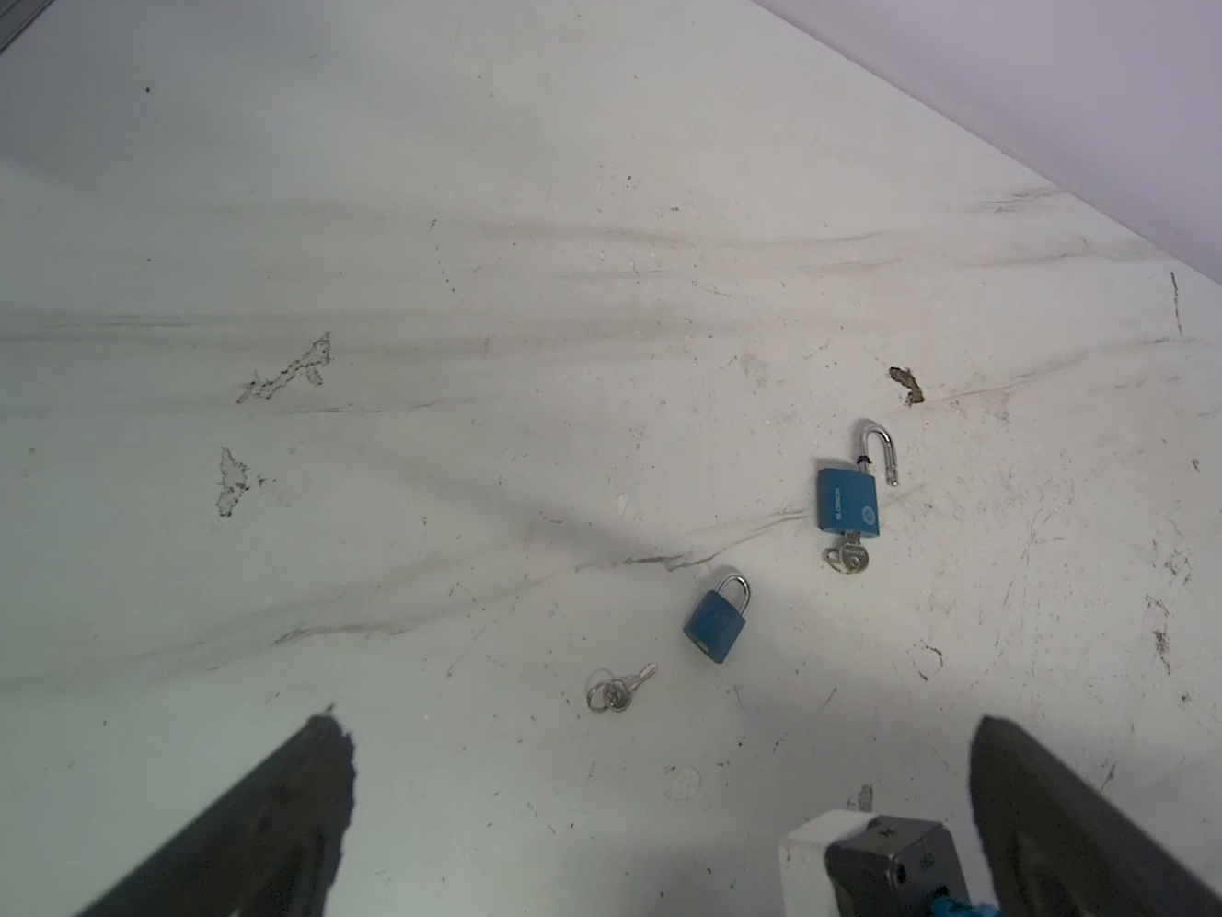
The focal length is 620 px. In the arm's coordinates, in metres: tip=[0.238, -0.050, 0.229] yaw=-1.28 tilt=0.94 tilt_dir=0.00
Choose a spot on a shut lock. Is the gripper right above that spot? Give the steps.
Shut lock: at (718, 617)
Spot straight below the gripper: (484, 724)
Gap right in the image ~ 0.109 m
Gap up in the image ~ 0.045 m
Image right, in the arm's axes = (cos(yaw), sin(yaw)) = (cos(-1.28), sin(-1.28)) = (0.287, -0.958)
Image up, in the arm's axes = (-sin(yaw), cos(yaw)) = (0.958, 0.287)
Move = gap right * image right + gap up * image up = 0.109 * (0.287, -0.958) + 0.045 * (0.958, 0.287) = (0.074, -0.092) m
New position = tip + move = (0.238, -0.050) + (0.074, -0.092) = (0.312, -0.142) m
Distance to move = sqrt(0.074**2 + (-0.092)**2) = 0.118 m
Lined up (within 0.02 m)? 0.118 >= 0.02, so no
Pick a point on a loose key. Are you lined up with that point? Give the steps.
Loose key: at (621, 689)
Spot straight below the gripper: (484, 724)
Gap right in the image ~ 0.062 m
Gap up in the image ~ 0.013 m
Image right, in the arm's axes = (cos(yaw), sin(yaw)) = (cos(-1.28), sin(-1.28)) = (0.287, -0.958)
Image up, in the arm's axes = (-sin(yaw), cos(yaw)) = (0.958, 0.287)
Move = gap right * image right + gap up * image up = 0.062 * (0.287, -0.958) + 0.013 * (0.958, 0.287) = (0.030, -0.056) m
New position = tip + move = (0.238, -0.050) + (0.030, -0.056) = (0.268, -0.106) m
Distance to move = sqrt(0.030**2 + (-0.056)**2) = 0.064 m
Lined up (within 0.02 m)? 0.064 >= 0.02, so no
